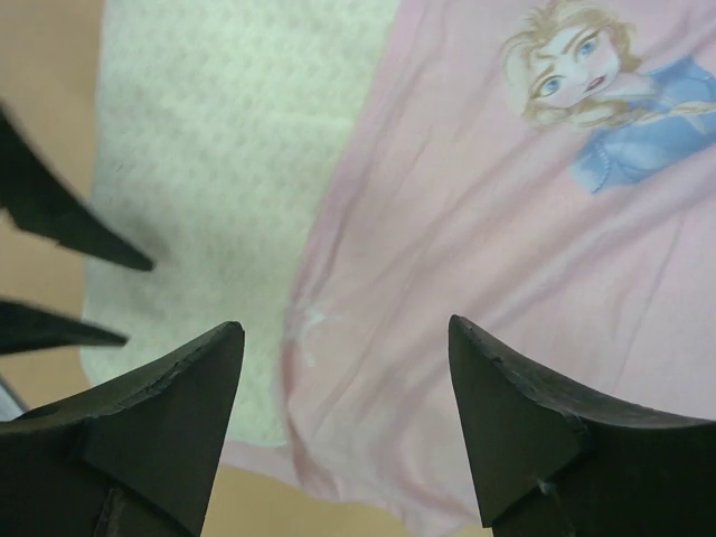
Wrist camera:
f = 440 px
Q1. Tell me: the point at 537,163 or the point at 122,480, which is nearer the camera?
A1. point at 122,480

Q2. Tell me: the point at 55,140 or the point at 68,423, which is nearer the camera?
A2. point at 68,423

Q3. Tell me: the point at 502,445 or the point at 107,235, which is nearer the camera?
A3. point at 502,445

